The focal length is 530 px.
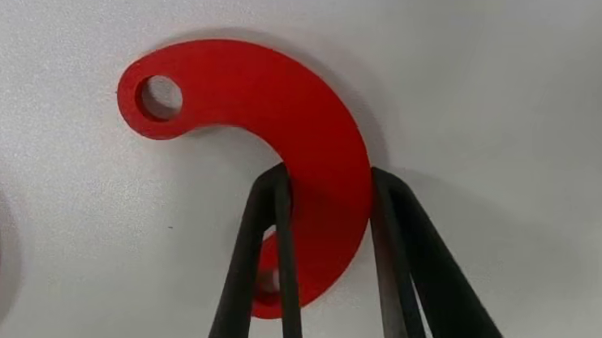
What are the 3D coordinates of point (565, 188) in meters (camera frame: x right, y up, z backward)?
(0.064, -0.005, -0.126)

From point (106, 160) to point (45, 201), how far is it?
0.019 meters

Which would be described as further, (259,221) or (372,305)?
(372,305)

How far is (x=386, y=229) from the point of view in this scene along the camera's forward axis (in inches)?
4.12

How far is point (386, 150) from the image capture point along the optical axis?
123 millimetres

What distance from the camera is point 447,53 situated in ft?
0.387

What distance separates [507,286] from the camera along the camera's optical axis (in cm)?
13.2

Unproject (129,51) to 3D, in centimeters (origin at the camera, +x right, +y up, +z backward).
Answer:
(-3.8, 2.6, -11.7)

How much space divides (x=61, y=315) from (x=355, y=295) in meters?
0.077

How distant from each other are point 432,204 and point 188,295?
2.57 inches

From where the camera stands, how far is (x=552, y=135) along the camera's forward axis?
0.123m

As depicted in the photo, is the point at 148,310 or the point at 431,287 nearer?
the point at 431,287

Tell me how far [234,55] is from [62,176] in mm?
51

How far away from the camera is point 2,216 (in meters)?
0.126

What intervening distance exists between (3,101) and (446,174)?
104mm

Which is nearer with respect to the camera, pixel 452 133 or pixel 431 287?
pixel 431 287

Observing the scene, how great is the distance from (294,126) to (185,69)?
0.088 feet

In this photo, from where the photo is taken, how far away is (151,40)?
0.117m

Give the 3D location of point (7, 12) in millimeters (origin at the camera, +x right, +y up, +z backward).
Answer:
(-64, 34, -115)

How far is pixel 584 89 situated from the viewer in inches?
4.74

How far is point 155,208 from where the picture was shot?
4.96 inches
